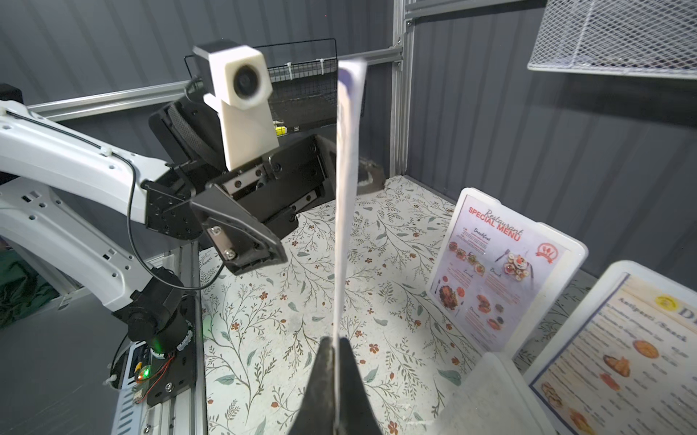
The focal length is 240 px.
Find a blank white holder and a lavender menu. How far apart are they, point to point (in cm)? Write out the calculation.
Blank white holder: pixel (486, 395), depth ≈ 20.5 cm
Lavender menu: pixel (493, 271), depth ≈ 36.0 cm
Gap in the image plane ≈ 12.3 cm
Depth gap = 36.0 - 20.5 = 15.5 cm
Straight-line distance = √(gap in the image plane² + depth gap²) = √(12.3² + 15.5²) = 19.8 cm
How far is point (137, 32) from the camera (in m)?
0.473
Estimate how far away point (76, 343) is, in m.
0.484
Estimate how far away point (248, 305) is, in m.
0.518
